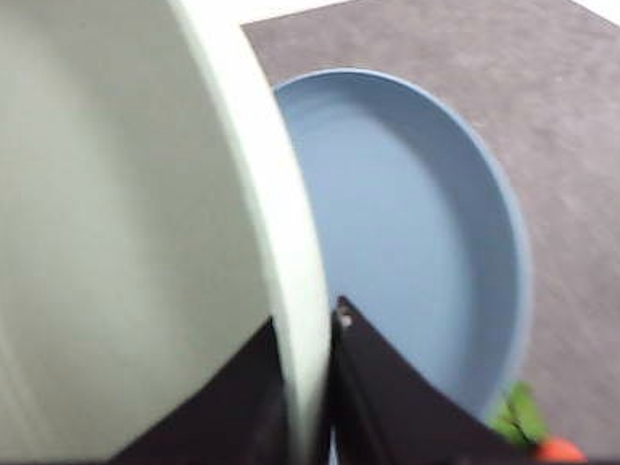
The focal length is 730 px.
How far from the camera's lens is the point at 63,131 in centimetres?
18.7

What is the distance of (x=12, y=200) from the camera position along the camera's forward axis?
0.684 feet

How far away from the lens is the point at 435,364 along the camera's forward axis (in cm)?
34.1

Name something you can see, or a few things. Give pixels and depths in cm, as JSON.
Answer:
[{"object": "green plate", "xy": [65, 192], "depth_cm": 19.3}]

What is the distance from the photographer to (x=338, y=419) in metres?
0.108

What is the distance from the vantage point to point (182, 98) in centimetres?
14.9

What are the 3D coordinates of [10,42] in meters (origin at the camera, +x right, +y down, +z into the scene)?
(-0.078, -0.050, 0.189)

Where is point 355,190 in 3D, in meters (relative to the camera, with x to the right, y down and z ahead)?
(0.023, -0.021, 0.373)

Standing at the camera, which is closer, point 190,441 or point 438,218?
point 190,441

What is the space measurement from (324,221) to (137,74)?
23.1 centimetres

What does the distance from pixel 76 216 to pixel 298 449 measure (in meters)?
0.112

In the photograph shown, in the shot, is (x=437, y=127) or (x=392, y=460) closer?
(x=392, y=460)

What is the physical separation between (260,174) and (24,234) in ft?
0.452

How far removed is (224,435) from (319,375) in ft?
0.075

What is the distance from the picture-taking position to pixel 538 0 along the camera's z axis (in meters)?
0.903

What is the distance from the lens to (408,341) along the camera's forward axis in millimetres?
351

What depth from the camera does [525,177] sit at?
2.037 ft

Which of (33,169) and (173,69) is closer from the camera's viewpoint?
(173,69)
